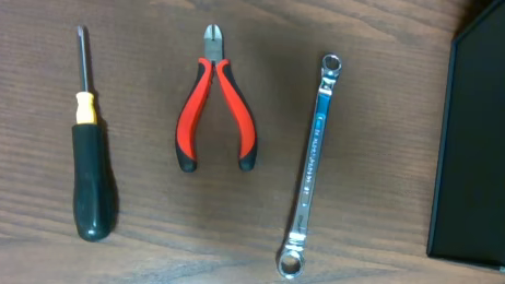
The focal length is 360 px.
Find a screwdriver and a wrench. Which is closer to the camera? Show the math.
Screwdriver: at (94, 187), depth ≈ 22.2 cm
Wrench: at (291, 256), depth ≈ 25.0 cm
Compare the depths: 22.2 < 25.0
Closer to the camera: screwdriver
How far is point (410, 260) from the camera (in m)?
0.265
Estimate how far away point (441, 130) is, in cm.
28.1
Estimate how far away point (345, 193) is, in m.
0.264
